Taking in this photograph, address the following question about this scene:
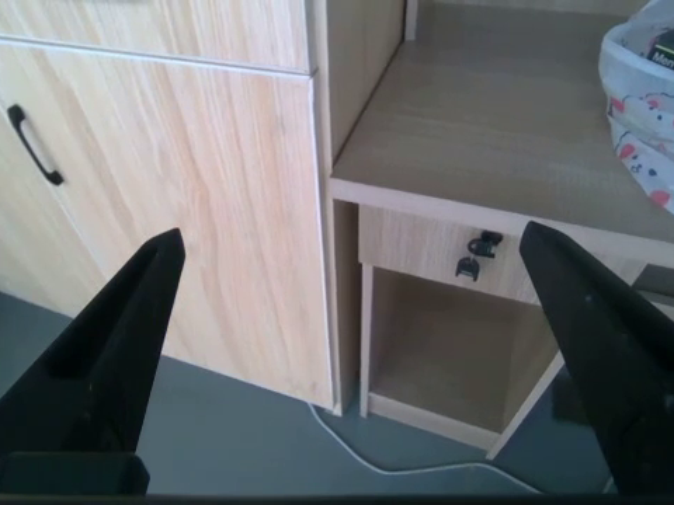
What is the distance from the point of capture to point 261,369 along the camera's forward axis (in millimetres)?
902

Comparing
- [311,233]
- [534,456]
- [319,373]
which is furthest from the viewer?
[534,456]

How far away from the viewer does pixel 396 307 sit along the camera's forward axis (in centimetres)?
102.6

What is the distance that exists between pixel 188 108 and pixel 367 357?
50.4 centimetres

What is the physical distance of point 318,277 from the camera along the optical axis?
2.022 ft

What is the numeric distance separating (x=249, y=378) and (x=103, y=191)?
0.50 m

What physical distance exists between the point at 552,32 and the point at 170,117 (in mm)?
537

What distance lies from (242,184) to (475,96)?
302 mm

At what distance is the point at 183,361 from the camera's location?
106.1 cm

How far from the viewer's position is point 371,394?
930 millimetres

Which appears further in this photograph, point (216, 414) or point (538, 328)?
point (216, 414)

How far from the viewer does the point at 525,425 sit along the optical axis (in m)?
1.00

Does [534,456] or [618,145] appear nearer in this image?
[618,145]

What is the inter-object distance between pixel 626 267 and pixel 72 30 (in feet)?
1.94

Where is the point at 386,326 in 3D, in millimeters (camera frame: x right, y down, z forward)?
(97, 145, 898)

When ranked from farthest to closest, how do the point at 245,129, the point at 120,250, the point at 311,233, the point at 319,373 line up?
the point at 319,373, the point at 120,250, the point at 311,233, the point at 245,129

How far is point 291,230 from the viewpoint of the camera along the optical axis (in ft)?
1.85

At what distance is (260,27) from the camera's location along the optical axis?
1.265 ft

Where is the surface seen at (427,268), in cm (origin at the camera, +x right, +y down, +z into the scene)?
(10.7, 2.0, 55.3)

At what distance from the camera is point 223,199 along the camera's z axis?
0.56 metres

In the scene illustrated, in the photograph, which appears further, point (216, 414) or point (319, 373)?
point (216, 414)

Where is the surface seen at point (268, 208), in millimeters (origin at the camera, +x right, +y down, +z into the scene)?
(-80, -51, 546)

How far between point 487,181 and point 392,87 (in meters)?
0.19
